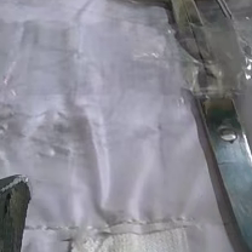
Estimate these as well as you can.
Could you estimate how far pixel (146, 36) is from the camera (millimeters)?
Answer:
138 millimeters
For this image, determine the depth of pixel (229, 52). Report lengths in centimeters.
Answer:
13.2 centimeters
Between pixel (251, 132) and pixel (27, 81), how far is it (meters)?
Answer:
0.059 meters
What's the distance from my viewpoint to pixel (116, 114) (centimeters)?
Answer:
11.7 centimeters
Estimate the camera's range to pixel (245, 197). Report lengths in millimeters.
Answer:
101 millimeters
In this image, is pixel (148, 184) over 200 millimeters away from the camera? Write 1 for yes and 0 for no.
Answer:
0
